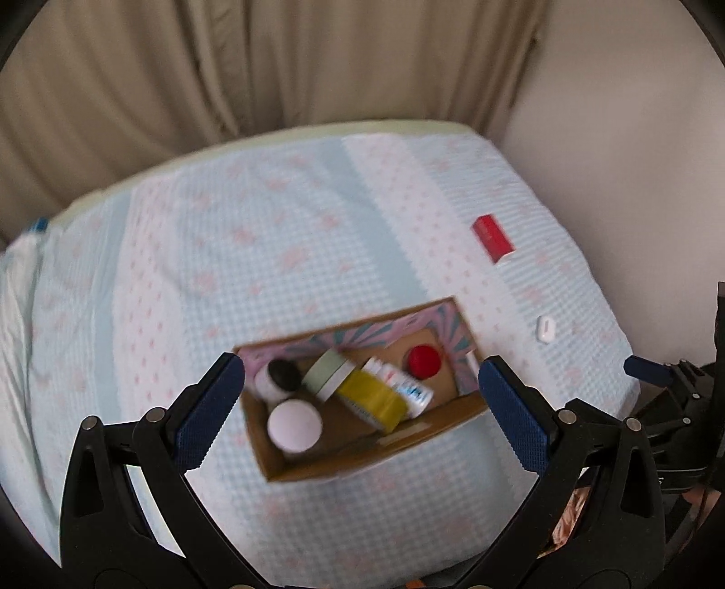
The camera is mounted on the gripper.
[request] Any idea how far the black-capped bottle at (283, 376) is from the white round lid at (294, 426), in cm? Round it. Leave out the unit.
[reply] 7
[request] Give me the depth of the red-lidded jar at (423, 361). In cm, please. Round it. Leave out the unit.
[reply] 39
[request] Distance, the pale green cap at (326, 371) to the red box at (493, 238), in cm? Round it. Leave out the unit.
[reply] 42
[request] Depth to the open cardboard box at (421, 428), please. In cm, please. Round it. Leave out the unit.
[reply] 31
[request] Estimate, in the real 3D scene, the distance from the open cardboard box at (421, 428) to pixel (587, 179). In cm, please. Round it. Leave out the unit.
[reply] 86
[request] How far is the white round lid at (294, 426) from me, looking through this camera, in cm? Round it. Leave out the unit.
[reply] 31
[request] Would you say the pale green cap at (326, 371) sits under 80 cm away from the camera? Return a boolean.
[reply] True
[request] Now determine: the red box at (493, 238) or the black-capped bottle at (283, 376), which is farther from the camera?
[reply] red box
